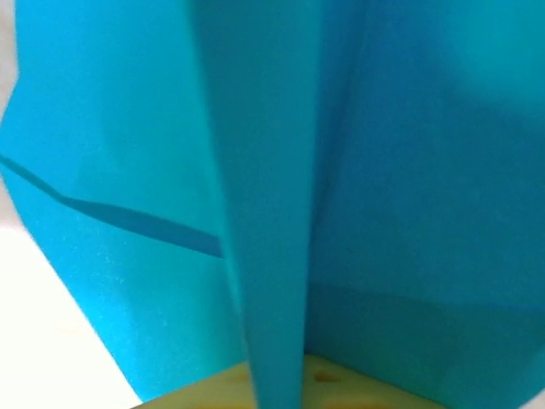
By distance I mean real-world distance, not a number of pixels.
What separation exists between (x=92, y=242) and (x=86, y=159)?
17 mm

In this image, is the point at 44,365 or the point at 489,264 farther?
the point at 44,365

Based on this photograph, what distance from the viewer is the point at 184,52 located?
74mm

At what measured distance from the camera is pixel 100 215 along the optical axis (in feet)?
0.277

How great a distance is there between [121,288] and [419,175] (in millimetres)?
62

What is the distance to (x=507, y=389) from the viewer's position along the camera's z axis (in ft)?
0.275

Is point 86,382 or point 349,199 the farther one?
point 86,382

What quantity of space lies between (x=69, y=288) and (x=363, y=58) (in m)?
0.075

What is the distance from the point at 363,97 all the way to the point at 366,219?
2.2cm

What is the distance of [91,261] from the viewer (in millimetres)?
88

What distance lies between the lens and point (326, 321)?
83mm

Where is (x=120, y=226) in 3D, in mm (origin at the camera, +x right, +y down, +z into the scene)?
(-29, 4, 84)

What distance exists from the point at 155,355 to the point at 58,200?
37 mm

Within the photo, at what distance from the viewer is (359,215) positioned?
7.7cm

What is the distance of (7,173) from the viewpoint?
0.281 ft

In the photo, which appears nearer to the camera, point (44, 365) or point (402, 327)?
point (402, 327)

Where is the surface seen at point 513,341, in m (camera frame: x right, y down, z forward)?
(0.046, 0.026, 0.080)

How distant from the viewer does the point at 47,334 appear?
0.324 ft

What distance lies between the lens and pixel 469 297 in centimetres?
7.9

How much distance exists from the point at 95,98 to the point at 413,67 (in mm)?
55

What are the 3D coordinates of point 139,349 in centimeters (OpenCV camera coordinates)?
(-2.8, 3.1, 9.2)
